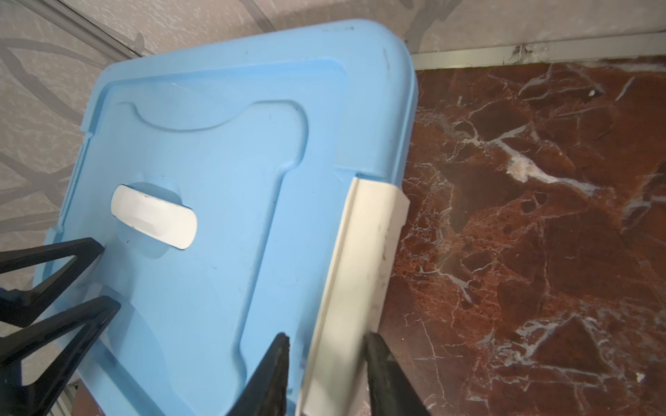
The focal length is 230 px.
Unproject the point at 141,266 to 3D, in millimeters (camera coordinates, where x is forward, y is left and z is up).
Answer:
(162, 127, -37)

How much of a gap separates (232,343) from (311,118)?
0.370 feet

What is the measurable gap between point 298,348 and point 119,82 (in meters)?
0.285

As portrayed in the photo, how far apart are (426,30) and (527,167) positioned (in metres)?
0.185

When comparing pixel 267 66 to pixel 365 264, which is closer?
pixel 365 264

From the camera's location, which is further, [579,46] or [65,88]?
[65,88]

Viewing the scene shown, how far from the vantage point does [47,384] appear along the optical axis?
0.453ft

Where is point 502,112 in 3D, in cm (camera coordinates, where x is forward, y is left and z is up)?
(23.8, -18.1, 9.3)

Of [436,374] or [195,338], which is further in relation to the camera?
[436,374]

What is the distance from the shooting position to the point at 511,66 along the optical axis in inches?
9.48

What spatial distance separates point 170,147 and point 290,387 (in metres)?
0.165

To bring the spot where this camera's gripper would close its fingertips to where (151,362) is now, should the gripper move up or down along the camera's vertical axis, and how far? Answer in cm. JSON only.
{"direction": "down", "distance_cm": 3.7}

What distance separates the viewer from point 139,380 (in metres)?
0.145

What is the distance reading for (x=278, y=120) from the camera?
0.128m

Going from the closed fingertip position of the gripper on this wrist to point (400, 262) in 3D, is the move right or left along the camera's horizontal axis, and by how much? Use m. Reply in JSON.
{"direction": "right", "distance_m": 0.085}

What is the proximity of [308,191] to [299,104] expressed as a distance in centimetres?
4.6

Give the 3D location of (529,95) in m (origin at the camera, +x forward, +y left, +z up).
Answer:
(0.230, -0.201, 0.105)

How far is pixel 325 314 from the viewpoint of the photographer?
3.78 inches

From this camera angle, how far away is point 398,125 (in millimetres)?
98

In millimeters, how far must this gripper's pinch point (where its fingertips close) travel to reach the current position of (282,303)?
25

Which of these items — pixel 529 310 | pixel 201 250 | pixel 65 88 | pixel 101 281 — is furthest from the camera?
pixel 65 88

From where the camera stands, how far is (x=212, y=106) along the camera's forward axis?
0.517 feet

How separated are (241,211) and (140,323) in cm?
10.4

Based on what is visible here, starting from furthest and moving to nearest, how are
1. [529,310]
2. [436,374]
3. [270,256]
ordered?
[436,374]
[529,310]
[270,256]

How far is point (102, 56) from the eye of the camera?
0.496m

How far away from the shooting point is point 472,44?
0.902 ft

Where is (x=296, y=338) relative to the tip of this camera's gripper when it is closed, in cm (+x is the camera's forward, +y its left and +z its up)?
(0.9, 1.1, -0.2)
